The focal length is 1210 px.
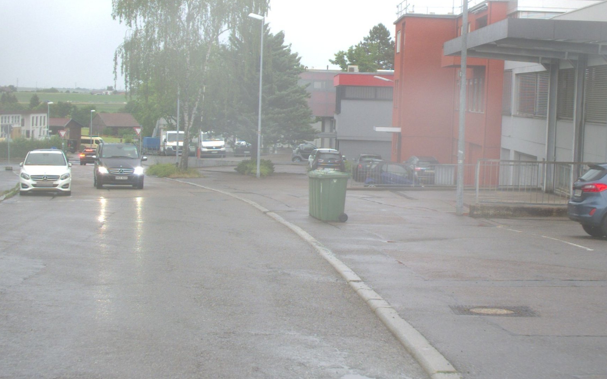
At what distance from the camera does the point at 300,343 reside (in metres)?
9.87

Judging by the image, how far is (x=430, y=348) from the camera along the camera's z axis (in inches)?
367

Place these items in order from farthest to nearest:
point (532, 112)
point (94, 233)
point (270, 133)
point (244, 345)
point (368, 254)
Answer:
point (270, 133), point (532, 112), point (94, 233), point (368, 254), point (244, 345)

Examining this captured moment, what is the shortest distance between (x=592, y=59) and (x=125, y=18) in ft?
105

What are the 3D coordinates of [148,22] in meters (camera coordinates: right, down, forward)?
(-8.38, -8.97, 65.07)

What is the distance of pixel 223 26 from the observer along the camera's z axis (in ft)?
216

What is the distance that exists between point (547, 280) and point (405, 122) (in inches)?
2424

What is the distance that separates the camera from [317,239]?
69.1 ft

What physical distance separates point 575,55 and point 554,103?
780 centimetres

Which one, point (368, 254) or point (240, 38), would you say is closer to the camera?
point (368, 254)

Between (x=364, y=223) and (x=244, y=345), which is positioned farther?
(x=364, y=223)

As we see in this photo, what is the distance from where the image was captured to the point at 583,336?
33.4 ft

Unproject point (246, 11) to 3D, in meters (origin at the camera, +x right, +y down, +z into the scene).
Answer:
(-2.99, -9.36, 63.65)

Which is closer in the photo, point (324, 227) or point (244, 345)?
point (244, 345)

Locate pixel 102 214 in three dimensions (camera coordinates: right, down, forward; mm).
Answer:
(-4859, 616, 29142)

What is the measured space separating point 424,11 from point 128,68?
17442 mm

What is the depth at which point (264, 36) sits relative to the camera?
64347mm

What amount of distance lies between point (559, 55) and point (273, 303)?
1173 inches

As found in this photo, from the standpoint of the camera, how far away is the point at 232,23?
211 ft

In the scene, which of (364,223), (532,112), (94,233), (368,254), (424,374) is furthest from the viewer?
(532,112)

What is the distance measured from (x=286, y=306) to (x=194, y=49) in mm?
53658

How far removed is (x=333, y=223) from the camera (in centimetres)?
2582

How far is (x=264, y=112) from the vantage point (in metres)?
66.3
